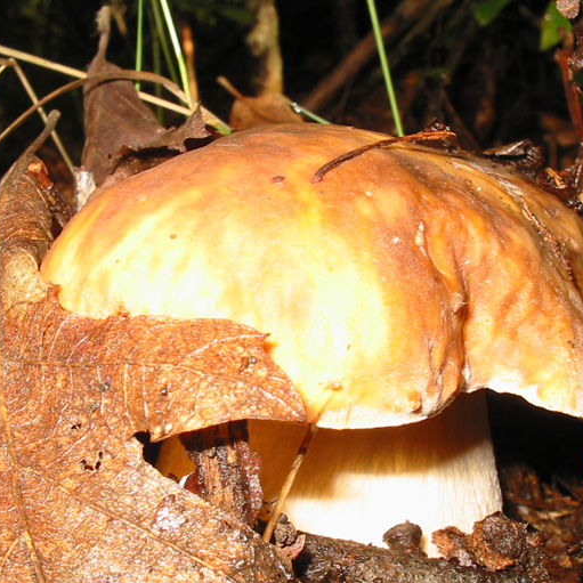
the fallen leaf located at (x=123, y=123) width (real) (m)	0.040
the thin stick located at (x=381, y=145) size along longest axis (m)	0.031
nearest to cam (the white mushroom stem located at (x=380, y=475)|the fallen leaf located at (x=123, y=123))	white mushroom stem
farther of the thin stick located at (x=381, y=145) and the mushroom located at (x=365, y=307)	thin stick
